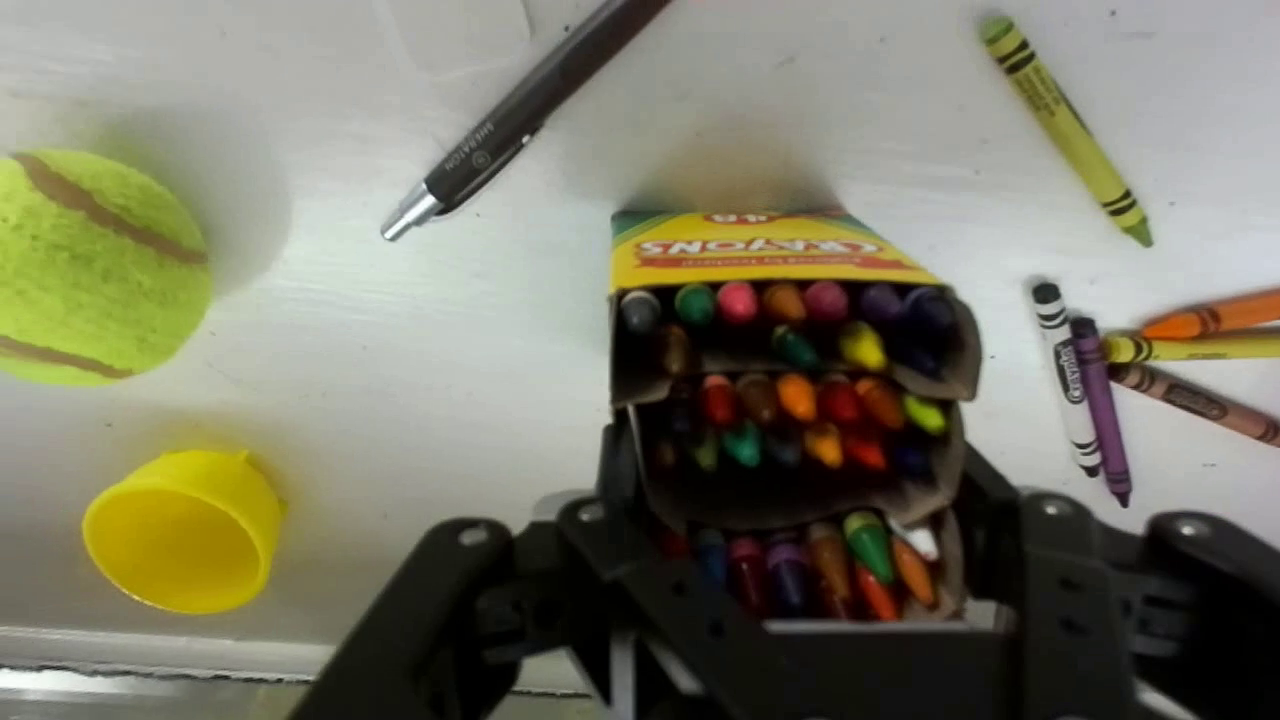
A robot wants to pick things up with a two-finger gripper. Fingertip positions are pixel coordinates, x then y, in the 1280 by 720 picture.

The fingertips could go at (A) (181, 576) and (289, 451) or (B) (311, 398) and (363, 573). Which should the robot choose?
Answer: A

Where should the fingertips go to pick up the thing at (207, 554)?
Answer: [[100, 447], [313, 554]]

